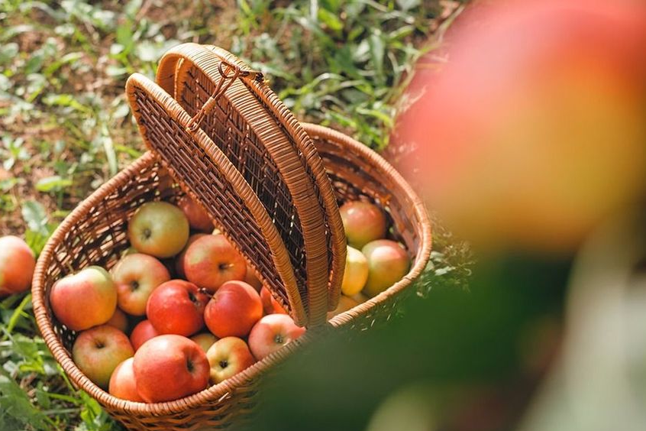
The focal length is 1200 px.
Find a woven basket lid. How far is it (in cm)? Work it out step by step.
Pixel: (266, 161)
Edge pixels: (189, 43), (338, 299)
Size in pixels = sqrt((338 - 189)^2 + (299 - 43)^2) = 296 px
Real size ≈ 26.3 cm
Depth = focal length * real size / size in pixels = 1200 * 26.3 / 296 = 106.6 cm
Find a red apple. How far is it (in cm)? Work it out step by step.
Pixel: (170, 368)
Edge pixels: (134, 374), (209, 361)
Size in pixels = sqrt((209 - 134)^2 + (374 - 361)^2) = 76 px
Real size ≈ 7.1 cm
Depth = focal length * real size / size in pixels = 1200 * 7.1 / 76 = 112.1 cm
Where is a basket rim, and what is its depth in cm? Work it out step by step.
Pixel: (255, 368)
Edge pixels: (49, 346), (427, 219)
Size in pixels = sqrt((427 - 49)^2 + (346 - 219)^2) = 399 px
Real size ≈ 38.0 cm
Depth = focal length * real size / size in pixels = 1200 * 38.0 / 399 = 114.3 cm
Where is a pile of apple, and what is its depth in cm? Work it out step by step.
Pixel: (197, 302)
Edge pixels: (68, 327), (403, 250)
Size in pixels = sqrt((403 - 68)^2 + (327 - 250)^2) = 344 px
Real size ≈ 35.3 cm
Depth = focal length * real size / size in pixels = 1200 * 35.3 / 344 = 123.1 cm
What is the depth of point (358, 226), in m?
1.30
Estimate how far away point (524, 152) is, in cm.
47.6
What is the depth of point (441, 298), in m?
0.48
